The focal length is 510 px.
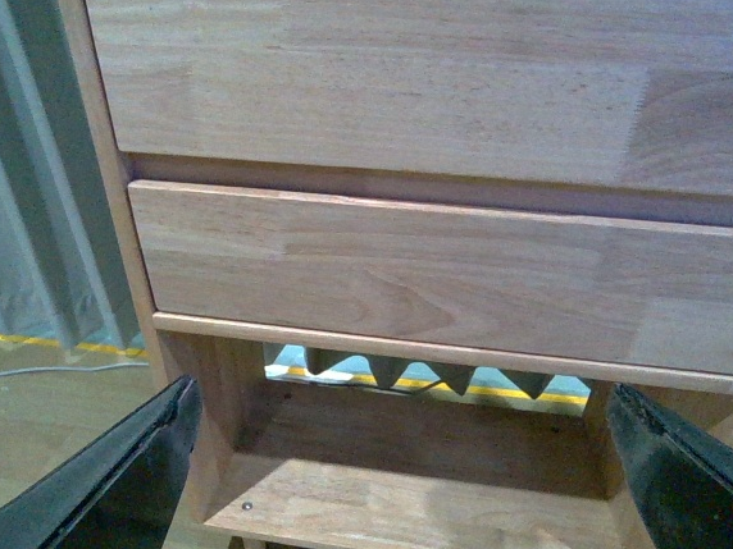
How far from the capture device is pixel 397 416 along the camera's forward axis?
0.818 meters

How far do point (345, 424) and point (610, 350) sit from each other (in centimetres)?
46.8

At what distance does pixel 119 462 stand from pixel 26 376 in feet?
3.802

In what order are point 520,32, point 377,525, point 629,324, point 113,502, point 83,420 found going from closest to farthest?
point 113,502, point 520,32, point 629,324, point 377,525, point 83,420

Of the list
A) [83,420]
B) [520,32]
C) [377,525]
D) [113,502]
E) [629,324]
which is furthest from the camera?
[83,420]

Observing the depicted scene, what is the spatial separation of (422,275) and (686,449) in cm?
34.2

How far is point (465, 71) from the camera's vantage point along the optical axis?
340 mm

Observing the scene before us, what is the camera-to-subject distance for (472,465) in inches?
29.07

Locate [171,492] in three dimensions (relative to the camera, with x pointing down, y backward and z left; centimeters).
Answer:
(3.8, -8.7, 3.4)

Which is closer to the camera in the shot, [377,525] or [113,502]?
[113,502]

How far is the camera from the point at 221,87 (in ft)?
1.205

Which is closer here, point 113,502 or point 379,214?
point 113,502

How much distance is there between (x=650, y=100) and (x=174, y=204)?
13.97 inches

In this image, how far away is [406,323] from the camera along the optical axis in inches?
17.66

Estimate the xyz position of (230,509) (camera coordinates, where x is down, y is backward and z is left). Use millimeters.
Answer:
(309, -654, 179)

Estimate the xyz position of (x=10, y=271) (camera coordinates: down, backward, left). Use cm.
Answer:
(-0.6, -104.0, 73.9)

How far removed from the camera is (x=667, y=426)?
0.085 metres

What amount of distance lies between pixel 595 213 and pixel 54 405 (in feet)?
3.271

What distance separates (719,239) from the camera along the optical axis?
0.373 metres

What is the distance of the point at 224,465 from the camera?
70.7 centimetres

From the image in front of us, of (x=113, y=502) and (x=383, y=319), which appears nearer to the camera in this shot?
(x=113, y=502)

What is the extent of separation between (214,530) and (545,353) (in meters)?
0.492

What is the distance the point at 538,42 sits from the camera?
326mm
